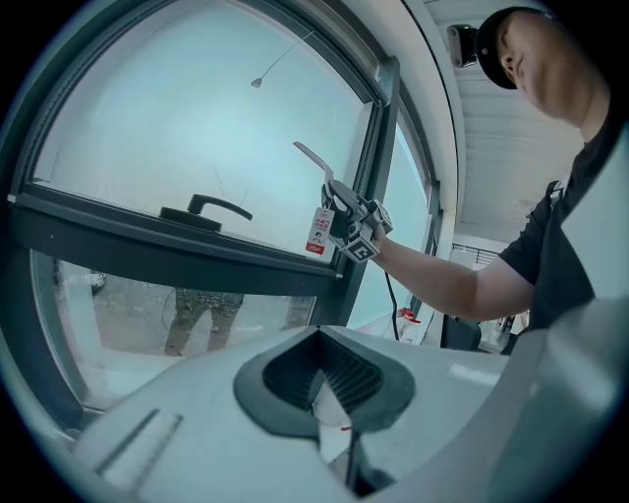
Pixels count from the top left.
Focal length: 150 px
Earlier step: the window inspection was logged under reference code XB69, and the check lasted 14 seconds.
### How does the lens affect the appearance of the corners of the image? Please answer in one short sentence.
The wide-angle lens leaves the corners of the image dark.

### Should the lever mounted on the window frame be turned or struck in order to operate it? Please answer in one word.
Turned

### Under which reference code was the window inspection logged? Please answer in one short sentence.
The window inspection was logged under reference code XB69.

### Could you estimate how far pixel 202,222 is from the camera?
Around 9.3 in

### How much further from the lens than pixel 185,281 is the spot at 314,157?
Around 6.8 in

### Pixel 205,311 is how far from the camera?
Around 12.1 in

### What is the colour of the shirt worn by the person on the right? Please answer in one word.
Black

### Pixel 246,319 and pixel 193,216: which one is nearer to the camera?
Pixel 193,216

